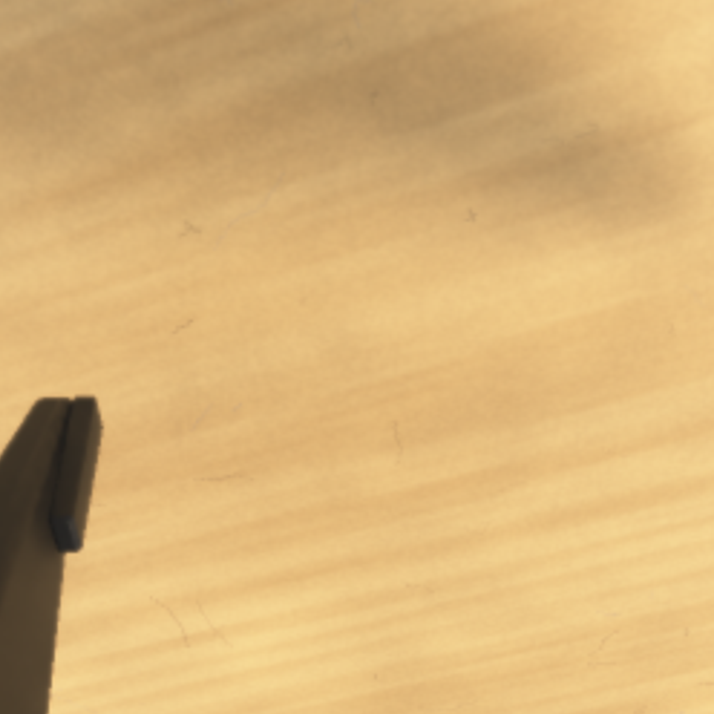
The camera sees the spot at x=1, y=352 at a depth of 14 cm.
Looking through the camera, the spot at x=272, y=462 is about 15 cm away.
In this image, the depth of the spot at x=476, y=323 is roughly 14 cm.
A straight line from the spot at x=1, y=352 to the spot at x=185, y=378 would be 2 cm long.
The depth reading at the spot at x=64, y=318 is 13 cm.
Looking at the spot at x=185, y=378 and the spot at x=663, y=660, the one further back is the spot at x=663, y=660.
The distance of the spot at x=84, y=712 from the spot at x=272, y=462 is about 7 cm.
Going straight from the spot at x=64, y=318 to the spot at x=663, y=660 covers 11 cm.
